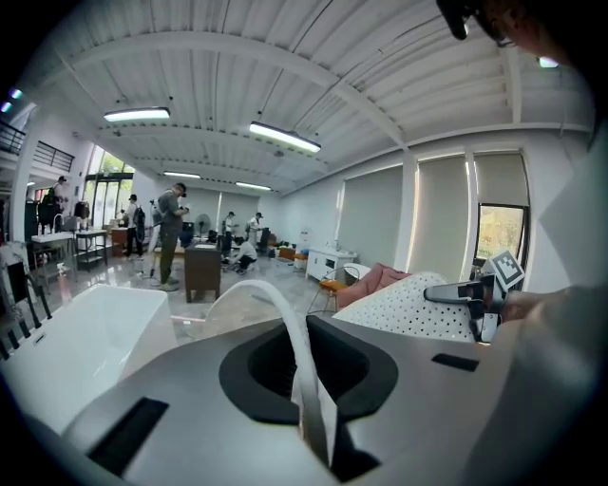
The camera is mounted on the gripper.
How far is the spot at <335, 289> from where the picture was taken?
It's 170.4 cm away.

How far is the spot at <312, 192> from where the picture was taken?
It's 439.2 cm away.

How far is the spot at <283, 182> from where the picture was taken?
It's 490.1 cm away.

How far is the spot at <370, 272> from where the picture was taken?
It's 163.3 cm away.

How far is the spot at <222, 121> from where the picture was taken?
It's 188.5 cm away.

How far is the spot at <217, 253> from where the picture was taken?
It's 179.2 cm away.

